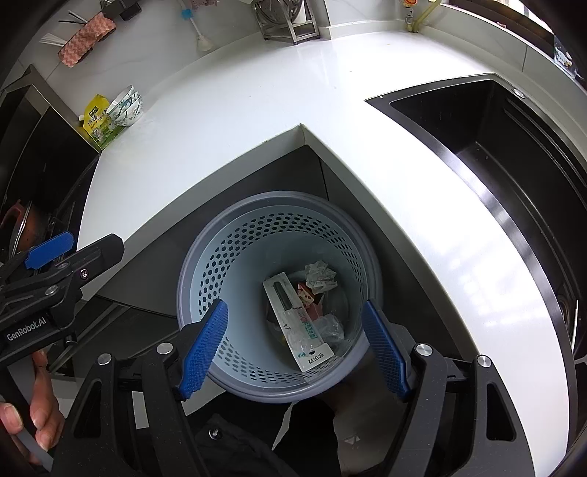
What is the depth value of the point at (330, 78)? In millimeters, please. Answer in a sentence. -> Its depth is about 286 millimetres.
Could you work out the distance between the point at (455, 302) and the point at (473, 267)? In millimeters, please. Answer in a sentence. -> It's about 35 millimetres.
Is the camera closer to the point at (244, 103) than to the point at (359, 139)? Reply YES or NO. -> NO
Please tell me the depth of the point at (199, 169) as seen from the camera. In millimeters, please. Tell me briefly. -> Looks like 262 millimetres.
